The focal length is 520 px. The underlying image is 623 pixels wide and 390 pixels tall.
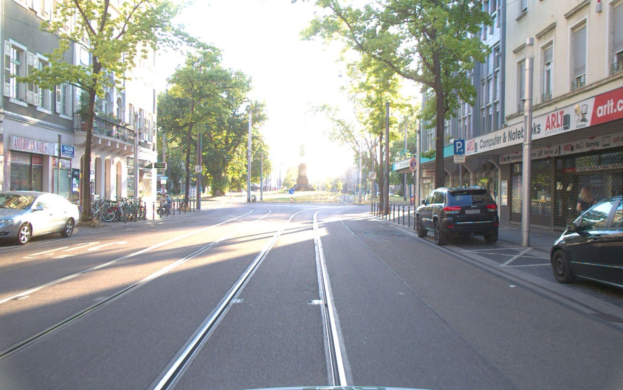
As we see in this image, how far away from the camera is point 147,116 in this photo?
4285 cm

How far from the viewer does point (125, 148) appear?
116 ft

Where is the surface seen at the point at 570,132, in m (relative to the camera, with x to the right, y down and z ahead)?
(8.02, -1.78, 16.52)

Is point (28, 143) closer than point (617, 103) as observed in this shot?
No

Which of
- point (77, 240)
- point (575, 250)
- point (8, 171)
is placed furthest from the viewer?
point (8, 171)

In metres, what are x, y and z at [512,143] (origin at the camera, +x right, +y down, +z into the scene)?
(7.61, -1.78, 20.32)

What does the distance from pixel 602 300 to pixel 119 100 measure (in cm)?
3532

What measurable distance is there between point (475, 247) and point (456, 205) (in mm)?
1311

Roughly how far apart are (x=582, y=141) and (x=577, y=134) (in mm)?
1688

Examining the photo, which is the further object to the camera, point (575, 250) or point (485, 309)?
point (575, 250)

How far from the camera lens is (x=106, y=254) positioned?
12.6m

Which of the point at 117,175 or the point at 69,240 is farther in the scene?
the point at 117,175

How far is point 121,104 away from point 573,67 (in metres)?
29.6

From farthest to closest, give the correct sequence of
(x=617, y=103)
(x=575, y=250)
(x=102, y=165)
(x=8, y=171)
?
1. (x=102, y=165)
2. (x=8, y=171)
3. (x=617, y=103)
4. (x=575, y=250)

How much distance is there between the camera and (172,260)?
1177 cm

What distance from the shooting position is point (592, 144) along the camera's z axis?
17.8 m

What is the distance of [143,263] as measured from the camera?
37.1 ft

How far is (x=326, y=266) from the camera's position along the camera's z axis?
11092 mm

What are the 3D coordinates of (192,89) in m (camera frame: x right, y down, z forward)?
(-9.98, -7.84, 42.27)

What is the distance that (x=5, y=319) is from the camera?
630 cm

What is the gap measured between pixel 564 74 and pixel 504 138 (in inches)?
123

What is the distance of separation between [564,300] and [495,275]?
2455mm

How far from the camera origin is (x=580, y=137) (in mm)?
17857
